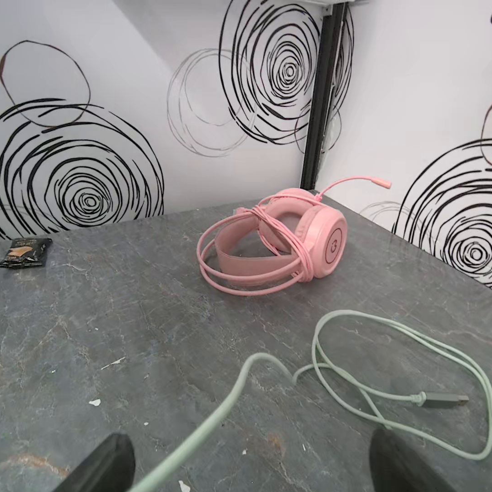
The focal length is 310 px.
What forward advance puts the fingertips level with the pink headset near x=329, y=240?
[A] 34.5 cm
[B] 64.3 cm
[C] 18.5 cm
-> A
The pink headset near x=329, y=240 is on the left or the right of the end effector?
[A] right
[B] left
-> A
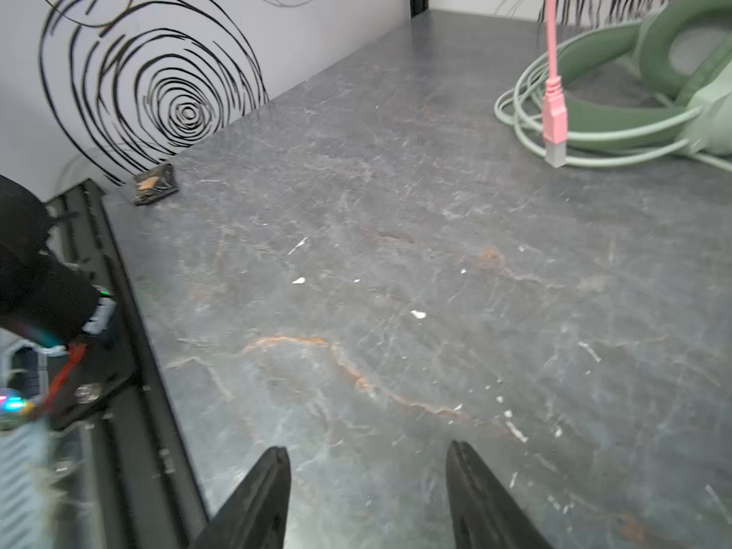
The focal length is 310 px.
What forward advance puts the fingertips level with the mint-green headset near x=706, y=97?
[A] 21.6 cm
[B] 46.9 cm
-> A
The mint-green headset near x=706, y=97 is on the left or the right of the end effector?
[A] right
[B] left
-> A
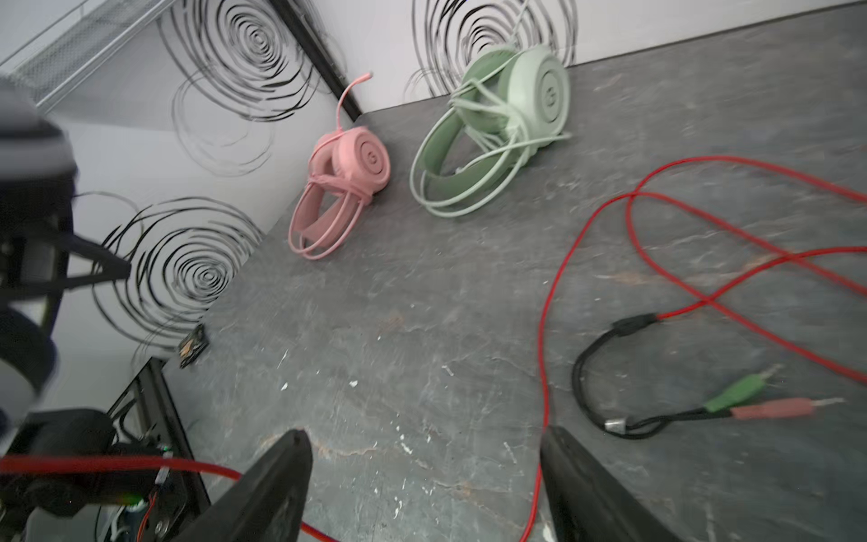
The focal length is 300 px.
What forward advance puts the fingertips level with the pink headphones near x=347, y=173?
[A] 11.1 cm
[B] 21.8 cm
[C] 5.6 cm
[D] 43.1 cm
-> D
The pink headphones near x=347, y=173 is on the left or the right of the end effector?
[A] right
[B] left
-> B
